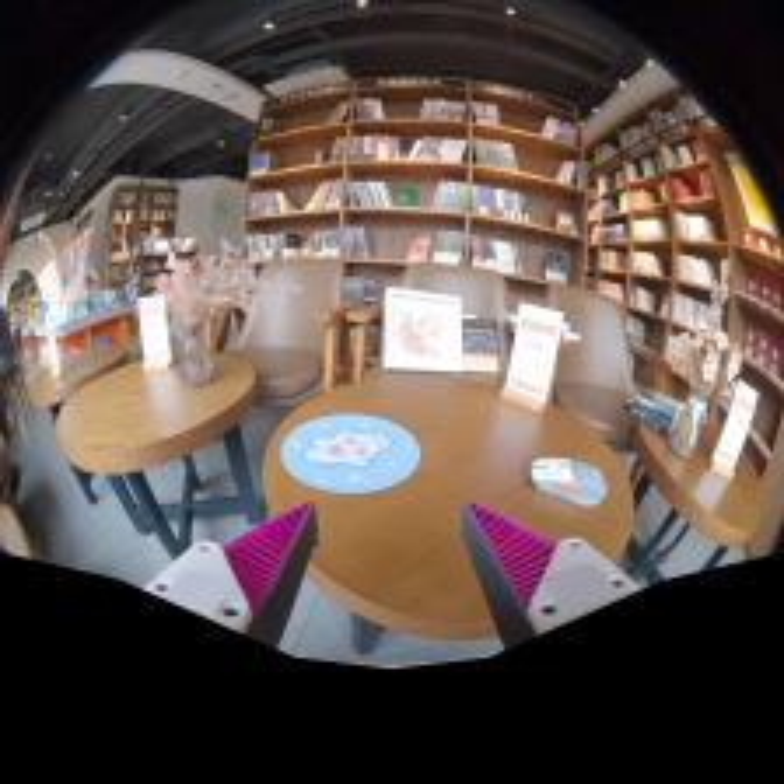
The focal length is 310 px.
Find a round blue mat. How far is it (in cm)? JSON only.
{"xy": [351, 449], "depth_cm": 44.7}
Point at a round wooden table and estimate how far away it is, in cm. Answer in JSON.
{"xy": [421, 526], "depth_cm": 31.7}
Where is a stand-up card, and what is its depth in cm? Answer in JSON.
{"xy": [155, 334], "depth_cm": 66.1}
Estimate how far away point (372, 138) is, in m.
1.585
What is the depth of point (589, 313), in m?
1.126
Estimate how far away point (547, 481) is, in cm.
36.8
